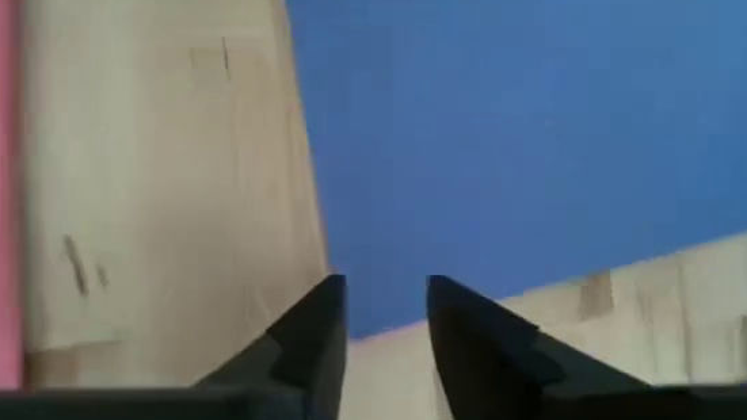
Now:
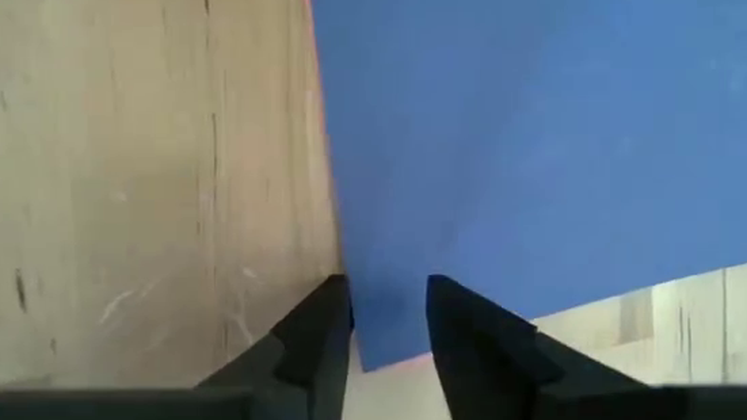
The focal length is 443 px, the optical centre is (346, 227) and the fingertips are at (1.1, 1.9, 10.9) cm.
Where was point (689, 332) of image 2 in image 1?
[649, 310]
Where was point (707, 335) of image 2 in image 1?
[666, 312]
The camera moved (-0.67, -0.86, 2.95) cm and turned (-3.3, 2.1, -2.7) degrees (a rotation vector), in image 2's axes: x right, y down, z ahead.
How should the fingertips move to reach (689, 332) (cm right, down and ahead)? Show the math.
Match in image 1: (649, 310)
Lens distortion: small
With the camera's turn undone = (649, 310) rotated by (3.3, -2.1, 2.7) degrees = (619, 295)
Disparity in x = 619 − 689 = -70 px
Pixels from centre = 619 − 346 = 273 px
Depth = (focal length × move right − pixels from centre × move ahead) / disparity = (443 × (-0.67) − 273 × 2.95) / (-70) = (-296.81 − 805.35) / (-70) = -1102.16 / (-70) = 15.7 cm
Right of the camera ≈ 12.3 cm
Down from the camera ≈ 3.8 cm
Offset = (right, down, depth) − fingertips = (12.3, 3.8, 15.7) − (1.1, 1.9, 10.9) = (11.2, 1.9, 4.8) cm
Would closing now pinch that exact spot? no
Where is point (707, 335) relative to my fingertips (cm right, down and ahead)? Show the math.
Match in image 1: (666, 312)
Lens distortion: small
With the camera's turn undone = (666, 312) rotated by (3.3, -2.1, 2.7) degrees = (635, 298)
Disparity in x = 635 − 707 = -72 px
Pixels from centre = 635 − 346 = 289 px
Depth = (focal length × move right − pixels from centre × move ahead) / disparity = (443 × (-0.67) − 289 × 2.95) / (-72) = (-296.81 − 852.55) / (-72) = -1149.36 / (-72) = 16.0 cm
Right of the camera ≈ 13.2 cm
Down from the camera ≈ 3.9 cm
Offset = (right, down, depth) − fingertips = (13.2, 3.9, 16.0) − (1.1, 1.9, 10.9) = (12.1, 2.0, 5.1) cm
Would closing now pinch that exact spot? no
